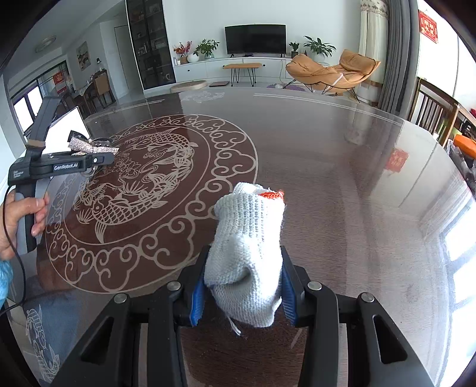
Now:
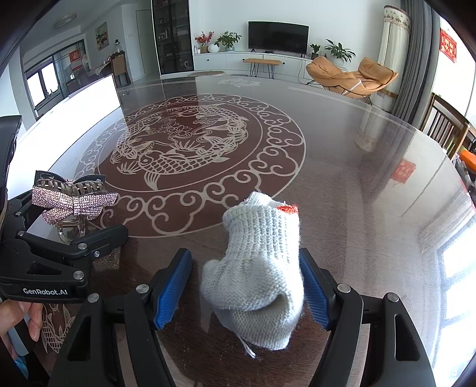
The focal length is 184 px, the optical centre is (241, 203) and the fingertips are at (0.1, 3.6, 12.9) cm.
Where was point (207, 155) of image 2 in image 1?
[147, 199]
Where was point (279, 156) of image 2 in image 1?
[221, 192]
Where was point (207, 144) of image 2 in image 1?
[150, 185]
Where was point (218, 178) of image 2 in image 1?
[153, 229]
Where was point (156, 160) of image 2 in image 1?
[105, 207]
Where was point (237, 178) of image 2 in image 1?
[171, 227]
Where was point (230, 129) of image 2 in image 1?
[176, 162]
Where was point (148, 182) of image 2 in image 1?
[97, 234]
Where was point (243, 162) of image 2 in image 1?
[180, 205]
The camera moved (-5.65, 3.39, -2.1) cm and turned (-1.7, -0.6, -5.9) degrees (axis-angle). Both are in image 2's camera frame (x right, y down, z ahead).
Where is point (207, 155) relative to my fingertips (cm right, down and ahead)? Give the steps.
In image 1: (147, 199)
Lens distortion: too large to triangulate
Depth ≈ 19.4 cm
Right of the camera ≈ -3.7 cm
Down from the camera ≈ -5.3 cm
From the fingertips = (right, down, depth) - fingertips = (-3.7, -5.3, 19.4) - (0.1, 3.6, 12.9) = (-3.8, -8.9, 6.5) cm
Between the fingers? no
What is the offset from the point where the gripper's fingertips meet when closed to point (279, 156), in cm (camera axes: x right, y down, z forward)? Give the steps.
In image 1: (221, 192)
Lens distortion: small
With the camera's turn undone = (221, 192) rotated by (1.7, 0.6, 5.9) degrees = (224, 185)
Disparity in x = 224 - 279 = -55 px
Pixels from centre = 224 - 241 = -17 px
Depth = (focal length * move right - pixels from centre * move ahead) / disparity = (184 * (-5.65) - (-17) * (-2.1)) / (-55) = (-1039.6 - 35.7) / (-55) = -1075.3 / (-55) = 19.6 cm
Right of the camera ≈ 4.2 cm
Down from the camera ≈ -5.2 cm
From the fingertips = (right, down, depth) - fingertips = (4.2, -5.2, 19.6) - (0.1, 3.6, 12.9) = (4.1, -8.8, 6.7) cm
Between the fingers? no
